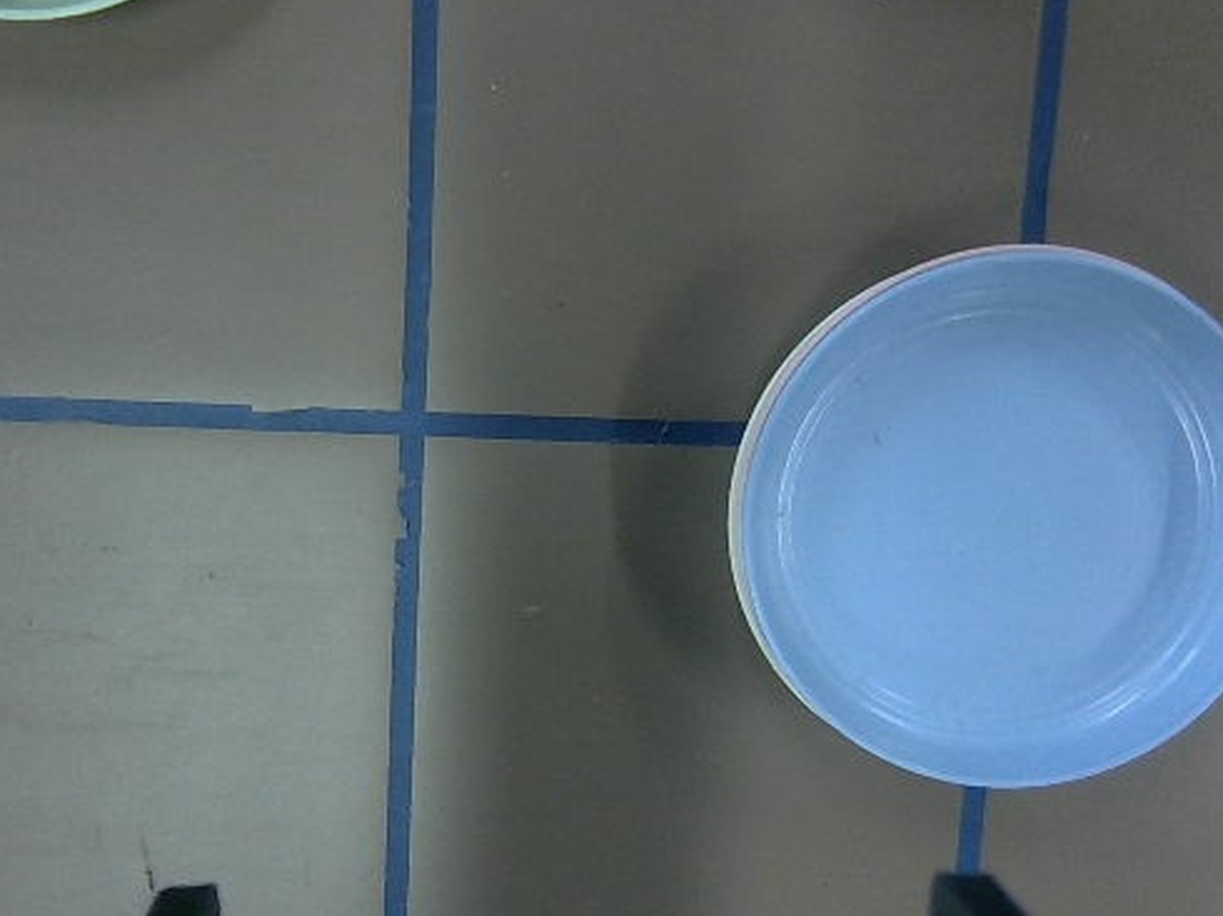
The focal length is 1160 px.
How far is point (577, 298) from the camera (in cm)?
45.7
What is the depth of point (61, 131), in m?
0.44
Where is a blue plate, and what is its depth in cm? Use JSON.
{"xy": [1002, 480], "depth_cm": 46.0}
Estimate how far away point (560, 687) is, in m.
0.48
